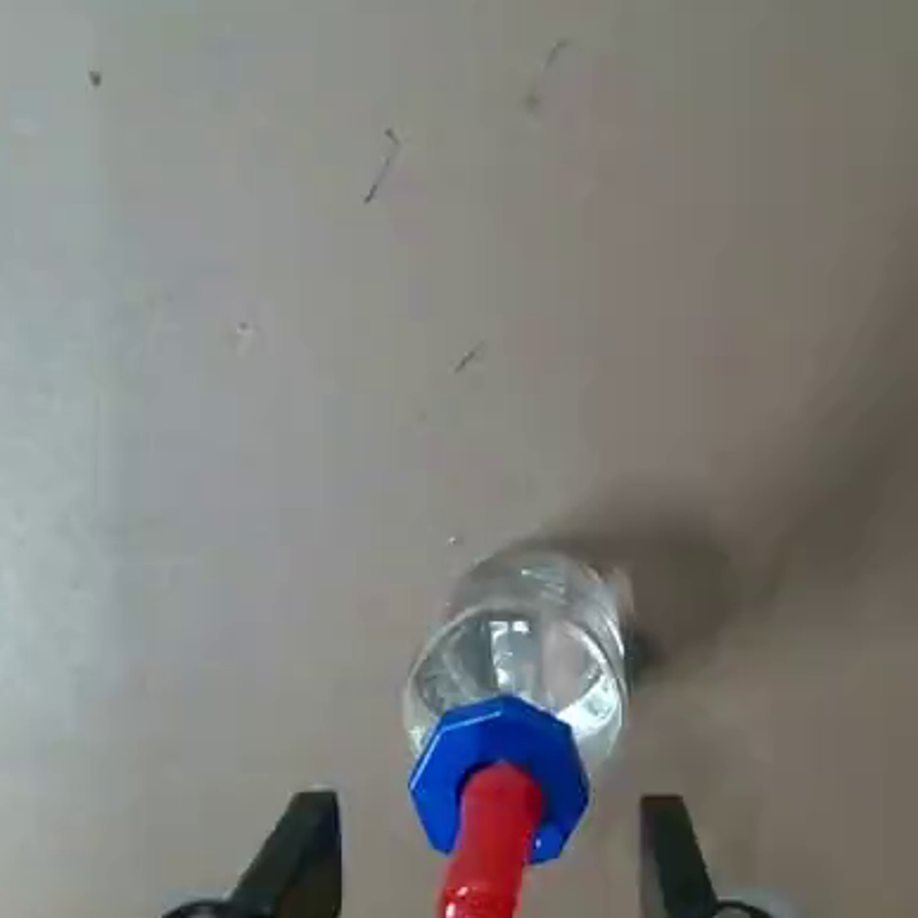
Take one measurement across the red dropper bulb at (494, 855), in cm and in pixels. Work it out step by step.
True span: about 1.3 cm
Opposite edges: (457, 845), (525, 865)
Apparent span = sqrt((525 - 457)^2 + (865 - 845)^2) = 71 px
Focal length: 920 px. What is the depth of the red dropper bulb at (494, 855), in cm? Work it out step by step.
Depth = focal length * true span / apparent span = 920 * 1.3 / 71 = 16.8 cm
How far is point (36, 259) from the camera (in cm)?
27.1
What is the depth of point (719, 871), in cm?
30.3
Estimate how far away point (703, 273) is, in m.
0.265
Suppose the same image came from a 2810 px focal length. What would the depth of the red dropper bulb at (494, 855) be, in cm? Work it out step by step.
Depth = focal length * true span / apparent span = 2810 * 1.3 / 71 = 51.5 cm
